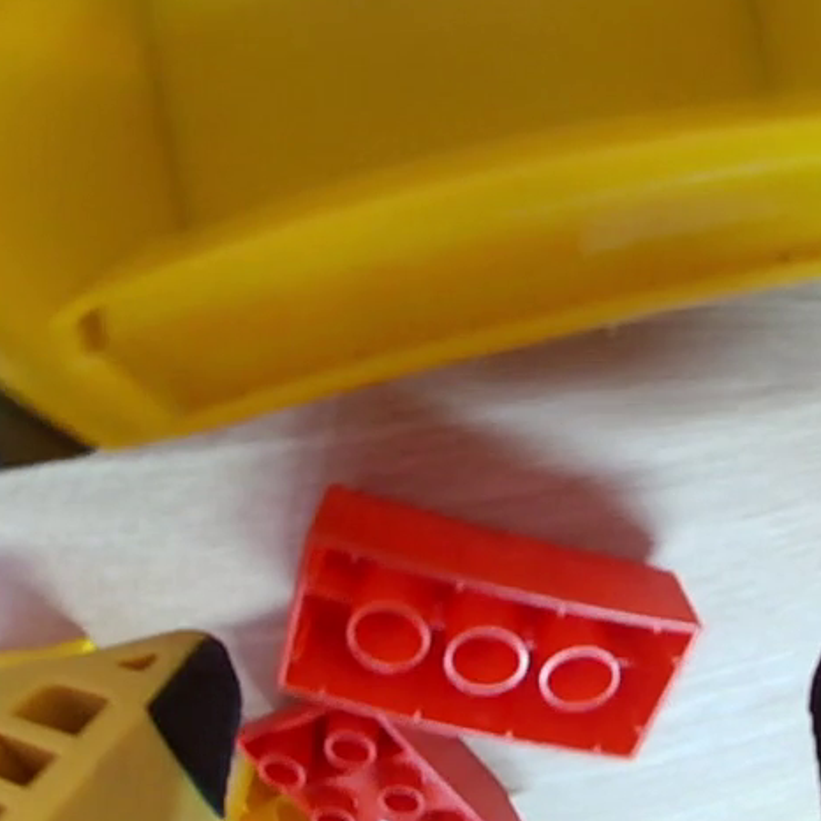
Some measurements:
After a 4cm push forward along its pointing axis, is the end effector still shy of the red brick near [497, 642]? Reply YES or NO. NO
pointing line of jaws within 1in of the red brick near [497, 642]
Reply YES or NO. YES
